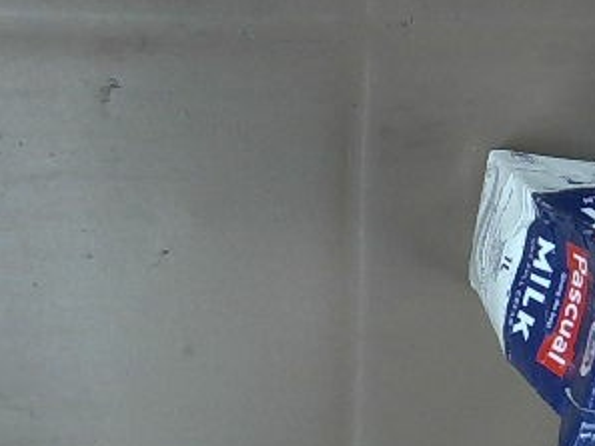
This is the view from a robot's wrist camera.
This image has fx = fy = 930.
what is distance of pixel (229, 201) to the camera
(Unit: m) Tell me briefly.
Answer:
It's 0.451 m away.
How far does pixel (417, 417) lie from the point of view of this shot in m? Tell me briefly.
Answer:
About 0.471 m.
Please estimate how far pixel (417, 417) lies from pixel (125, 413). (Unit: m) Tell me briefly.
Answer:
Around 0.149 m.
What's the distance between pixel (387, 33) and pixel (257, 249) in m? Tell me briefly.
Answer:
The distance is about 0.120 m.
